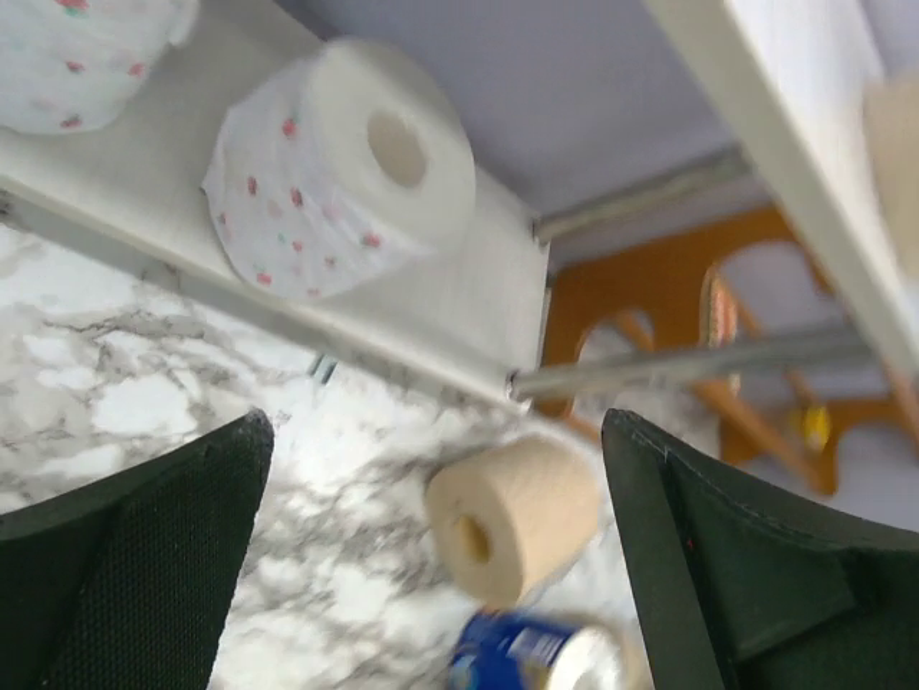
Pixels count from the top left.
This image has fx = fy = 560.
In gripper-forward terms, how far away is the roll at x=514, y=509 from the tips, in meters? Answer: Along where the gripper points, the separation between its tips and the roll at x=514, y=509 is 0.097m.
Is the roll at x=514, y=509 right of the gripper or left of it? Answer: To center on the roll at x=514, y=509, the arm must translate right.
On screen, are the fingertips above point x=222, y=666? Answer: Yes.
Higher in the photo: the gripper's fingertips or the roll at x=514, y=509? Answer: In the photo, the gripper's fingertips appear higher than the roll at x=514, y=509.
